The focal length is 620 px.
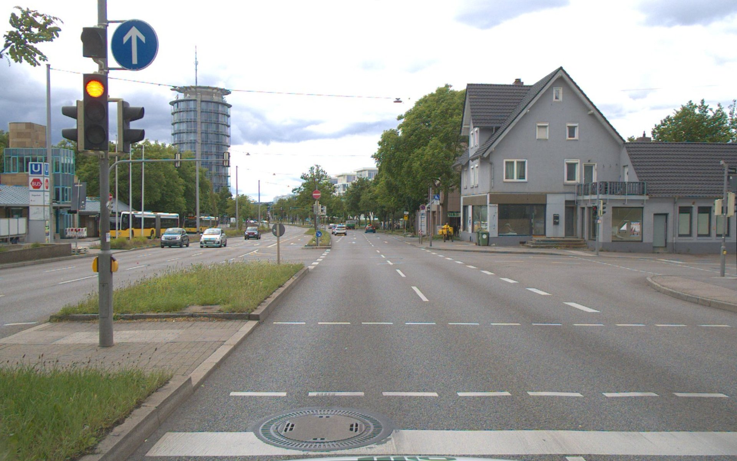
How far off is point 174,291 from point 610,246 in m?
34.6

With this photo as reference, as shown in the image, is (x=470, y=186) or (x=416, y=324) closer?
(x=416, y=324)

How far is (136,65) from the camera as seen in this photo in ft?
24.7

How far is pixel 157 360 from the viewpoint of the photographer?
678 centimetres

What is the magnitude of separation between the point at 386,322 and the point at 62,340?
466 cm

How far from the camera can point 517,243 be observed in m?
43.9

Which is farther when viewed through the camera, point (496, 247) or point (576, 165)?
point (576, 165)

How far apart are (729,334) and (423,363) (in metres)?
5.38

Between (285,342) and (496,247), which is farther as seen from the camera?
(496,247)

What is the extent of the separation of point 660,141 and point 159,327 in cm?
5197

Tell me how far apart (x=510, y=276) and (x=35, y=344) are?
14621 mm

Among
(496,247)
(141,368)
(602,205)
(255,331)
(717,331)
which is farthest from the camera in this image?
(496,247)

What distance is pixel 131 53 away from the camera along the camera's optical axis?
7.52 meters

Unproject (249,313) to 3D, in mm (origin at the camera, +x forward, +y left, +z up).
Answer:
(9747, 1970, -1303)

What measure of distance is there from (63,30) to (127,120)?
395cm

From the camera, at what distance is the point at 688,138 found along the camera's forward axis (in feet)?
169

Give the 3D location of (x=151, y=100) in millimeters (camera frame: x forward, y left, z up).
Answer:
(7627, 2745, 1481)

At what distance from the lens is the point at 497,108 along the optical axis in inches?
1876

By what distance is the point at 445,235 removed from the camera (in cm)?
5388

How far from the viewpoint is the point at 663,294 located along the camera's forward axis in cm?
1513

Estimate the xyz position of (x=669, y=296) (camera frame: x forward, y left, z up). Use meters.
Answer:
(14.59, -6.95, -1.57)

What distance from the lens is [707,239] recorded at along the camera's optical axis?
132 feet

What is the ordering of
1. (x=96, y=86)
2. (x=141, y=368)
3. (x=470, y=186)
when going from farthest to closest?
(x=470, y=186), (x=96, y=86), (x=141, y=368)
